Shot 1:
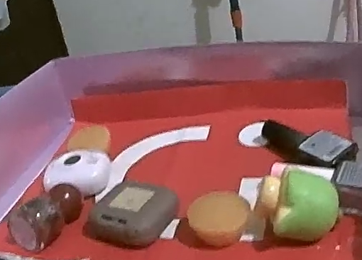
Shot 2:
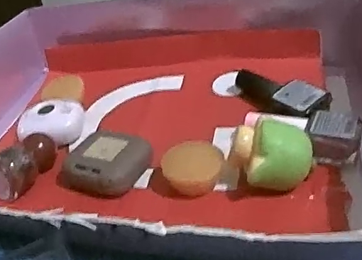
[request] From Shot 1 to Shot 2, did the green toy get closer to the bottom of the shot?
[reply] no
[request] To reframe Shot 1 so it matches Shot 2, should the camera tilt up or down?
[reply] down
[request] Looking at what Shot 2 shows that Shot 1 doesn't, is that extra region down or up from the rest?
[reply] down
